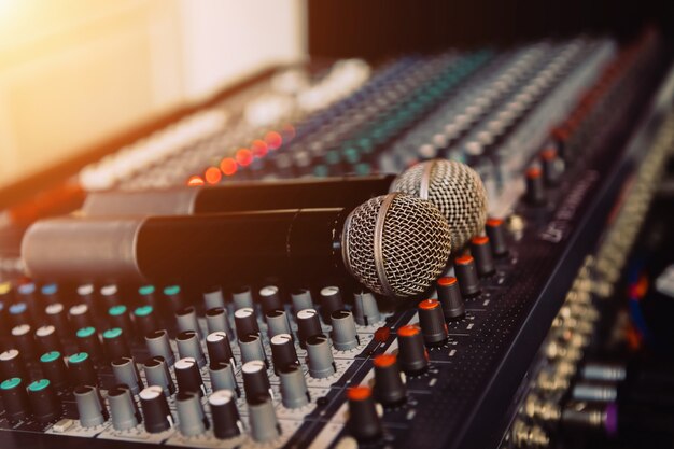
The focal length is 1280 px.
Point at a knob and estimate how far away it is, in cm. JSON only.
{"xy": [363, 415], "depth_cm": 50.4}
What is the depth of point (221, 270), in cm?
61.6
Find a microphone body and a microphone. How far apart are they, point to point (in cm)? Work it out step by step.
Microphone body: at (241, 196), depth ≈ 66.6 cm
Microphone: at (251, 244), depth ≈ 60.6 cm
Gap in the image plane ≈ 2.6 cm
Depth gap = 66.6 - 60.6 = 6.0 cm
Total distance = √(gap in the image plane² + depth gap²) = √(2.6² + 6.0²) = 6.5 cm
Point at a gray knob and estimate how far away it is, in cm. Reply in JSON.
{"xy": [320, 356], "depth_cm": 55.2}
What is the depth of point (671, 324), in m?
0.787
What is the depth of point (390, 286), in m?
0.575
